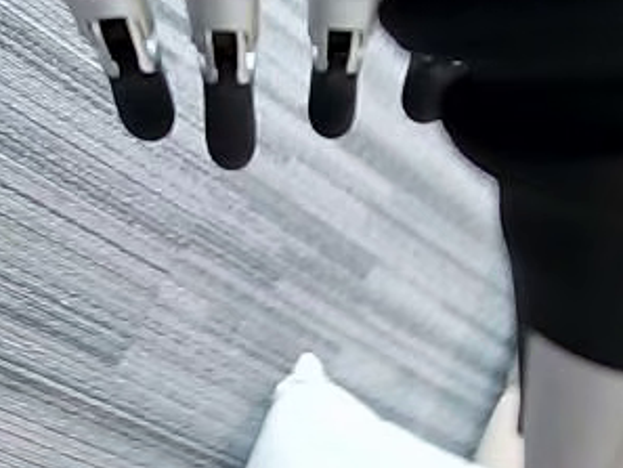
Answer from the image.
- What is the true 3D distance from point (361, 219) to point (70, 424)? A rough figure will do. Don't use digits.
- three hundred seventy-nine millimetres
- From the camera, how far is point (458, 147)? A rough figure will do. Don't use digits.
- seventy-five millimetres
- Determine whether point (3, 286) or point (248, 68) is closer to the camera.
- point (248, 68)
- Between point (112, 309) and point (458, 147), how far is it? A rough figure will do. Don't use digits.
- five hundred fifty-seven millimetres
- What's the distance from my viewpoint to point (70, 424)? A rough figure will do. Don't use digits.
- five hundred sixty millimetres
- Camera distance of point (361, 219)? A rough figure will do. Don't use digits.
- seven hundred thirty-eight millimetres
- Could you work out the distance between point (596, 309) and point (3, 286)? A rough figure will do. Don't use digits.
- five hundred sixty-two millimetres
